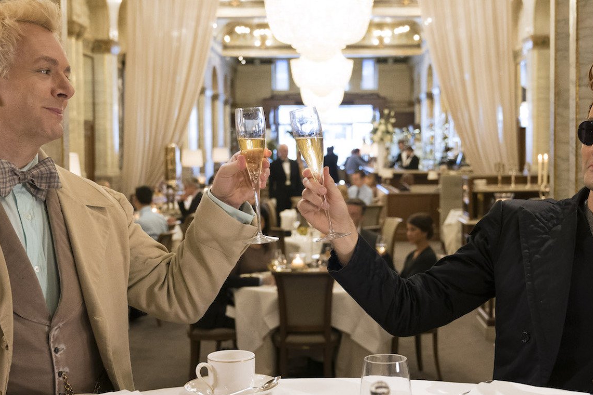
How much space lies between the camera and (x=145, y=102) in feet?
38.4

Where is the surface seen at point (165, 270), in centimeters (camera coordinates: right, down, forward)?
(-37, 21, 236)

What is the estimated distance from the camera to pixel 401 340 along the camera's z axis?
6898 millimetres

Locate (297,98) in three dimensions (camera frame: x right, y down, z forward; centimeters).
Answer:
(3, -341, 2877)

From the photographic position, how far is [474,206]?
8129 mm

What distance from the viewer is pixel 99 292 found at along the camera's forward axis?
2110 mm

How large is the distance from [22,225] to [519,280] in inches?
50.9

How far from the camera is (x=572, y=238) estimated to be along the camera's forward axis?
2.18 metres

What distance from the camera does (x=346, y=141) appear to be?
30.7 m

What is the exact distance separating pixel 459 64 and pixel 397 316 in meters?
9.67

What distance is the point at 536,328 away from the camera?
2093mm

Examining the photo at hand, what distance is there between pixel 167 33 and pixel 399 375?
1080cm

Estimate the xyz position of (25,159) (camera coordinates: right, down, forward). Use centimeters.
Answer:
(-69, -10, 214)

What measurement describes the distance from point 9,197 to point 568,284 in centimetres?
144

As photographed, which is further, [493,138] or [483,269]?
[493,138]

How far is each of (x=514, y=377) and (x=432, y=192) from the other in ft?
41.6

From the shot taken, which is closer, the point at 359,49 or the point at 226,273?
the point at 226,273

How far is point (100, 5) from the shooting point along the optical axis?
42.8 ft

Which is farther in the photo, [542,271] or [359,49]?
[359,49]

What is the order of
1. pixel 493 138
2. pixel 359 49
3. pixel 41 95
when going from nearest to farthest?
pixel 41 95 → pixel 493 138 → pixel 359 49

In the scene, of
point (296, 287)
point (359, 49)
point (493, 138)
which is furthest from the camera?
point (359, 49)

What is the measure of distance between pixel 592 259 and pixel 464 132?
9.22 m

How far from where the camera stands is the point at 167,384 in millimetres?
5385
